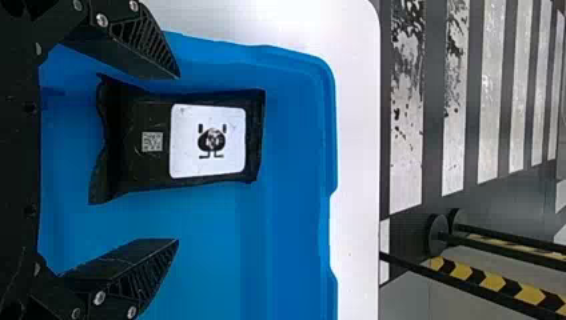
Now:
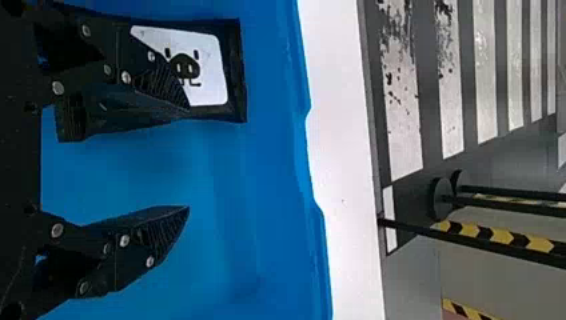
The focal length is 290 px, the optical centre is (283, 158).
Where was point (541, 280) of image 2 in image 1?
out of view
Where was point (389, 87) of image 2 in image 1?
[396, 122]
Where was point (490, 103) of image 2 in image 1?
[492, 144]
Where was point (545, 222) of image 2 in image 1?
[538, 270]
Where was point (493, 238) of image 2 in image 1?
[483, 282]
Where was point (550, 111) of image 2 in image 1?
[550, 156]
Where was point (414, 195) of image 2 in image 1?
[411, 230]
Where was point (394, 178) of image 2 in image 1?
[392, 211]
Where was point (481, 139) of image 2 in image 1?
[480, 179]
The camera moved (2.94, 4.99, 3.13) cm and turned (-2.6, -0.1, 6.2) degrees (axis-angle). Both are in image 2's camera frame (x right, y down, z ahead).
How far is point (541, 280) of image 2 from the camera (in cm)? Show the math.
In image 1: out of view, so can't triangulate
Depth by eye ~ 175.9 cm
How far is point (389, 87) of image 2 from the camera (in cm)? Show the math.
In image 1: (396, 122)
Lens distortion: small
Corrected for the turn = (396, 122) rotated by (2.6, 0.1, -6.2) degrees = (392, 96)
Parallax in y = 96 - 87 = 9 px, too small to triangulate
Depth by eye ~ 177.2 cm
